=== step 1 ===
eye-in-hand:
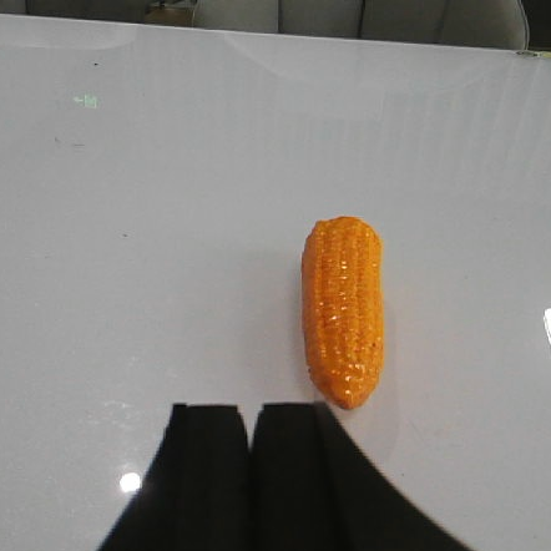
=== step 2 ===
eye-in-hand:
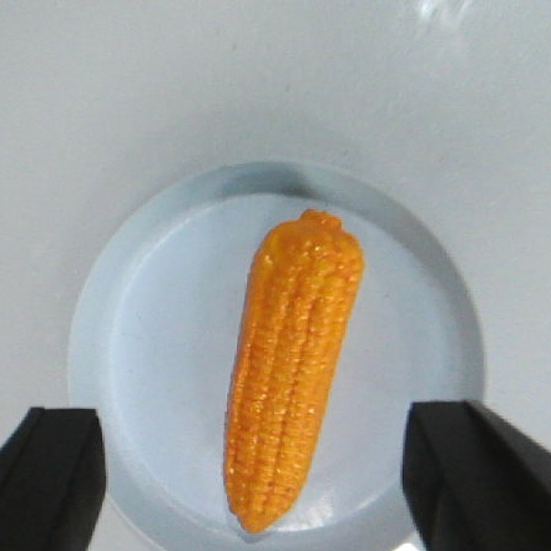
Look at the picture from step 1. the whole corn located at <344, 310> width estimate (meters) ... 0.041
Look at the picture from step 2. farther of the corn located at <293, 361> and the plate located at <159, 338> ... plate
